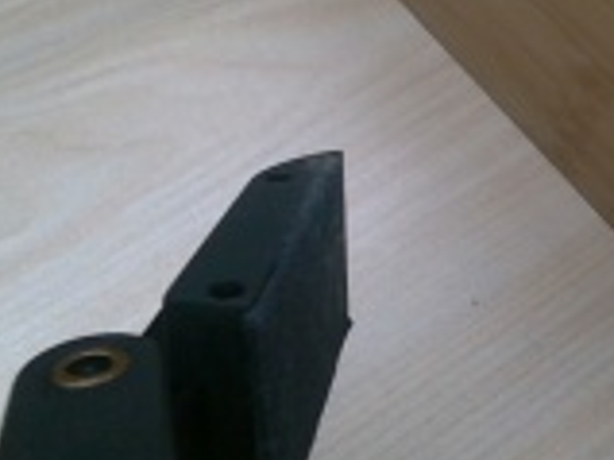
So how far away from us is the surface at (453, 380) in this picture?
[a] 16 cm [b] 73 cm [c] 44 cm [d] 27 cm
[a] 16 cm
So how far away from us is the surface at (604, 253) in this picture?
[a] 18 cm [b] 9 cm
[a] 18 cm
So how far away from us is the surface at (44, 338) in this picture?
[a] 18 cm [b] 32 cm [c] 5 cm [d] 10 cm
[a] 18 cm
So how far away from us is the surface at (446, 195) in this picture?
[a] 6 cm [b] 3 cm [c] 11 cm [d] 19 cm
[d] 19 cm
So how far away from us is the surface at (225, 427) in this picture?
[a] 4 cm [b] 14 cm [c] 8 cm
[c] 8 cm
So how far away from us is the surface at (241, 59) in this picture?
[a] 6 cm [b] 11 cm [c] 21 cm [d] 3 cm
[c] 21 cm
Give me the range from the camera to the surface at (585, 400).
[a] 16 cm [b] 2 cm [c] 7 cm [d] 3 cm
[a] 16 cm
How far do you reckon the surface at (225, 427) is from the surface at (241, 59)?
[a] 26 cm [b] 15 cm
[b] 15 cm
